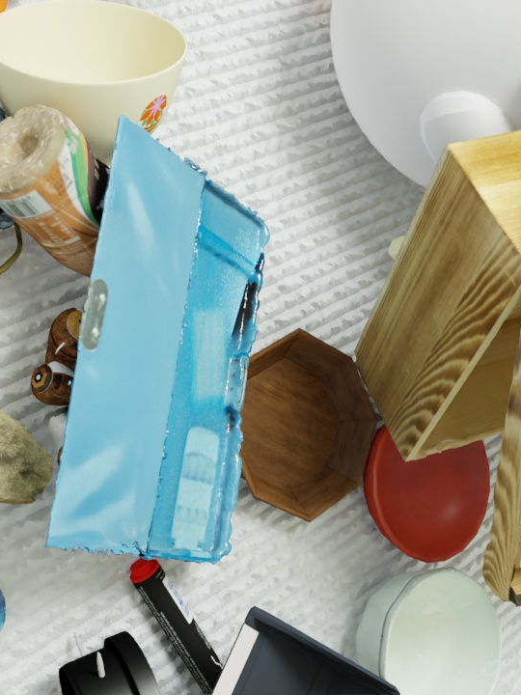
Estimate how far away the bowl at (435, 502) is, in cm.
68.1
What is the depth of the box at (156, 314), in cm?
51.6
